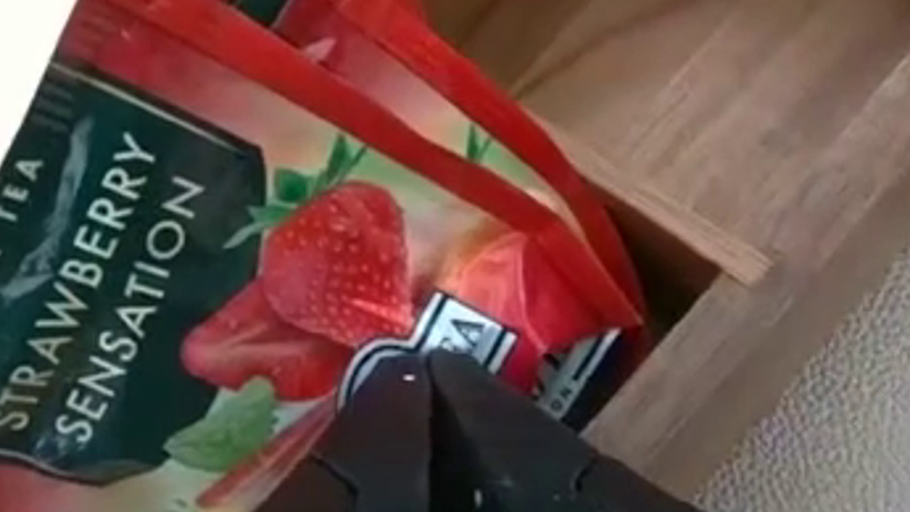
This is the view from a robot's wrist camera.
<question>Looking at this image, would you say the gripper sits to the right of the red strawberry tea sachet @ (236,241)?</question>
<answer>Yes</answer>
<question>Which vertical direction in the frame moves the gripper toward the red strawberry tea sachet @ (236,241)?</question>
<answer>Up</answer>
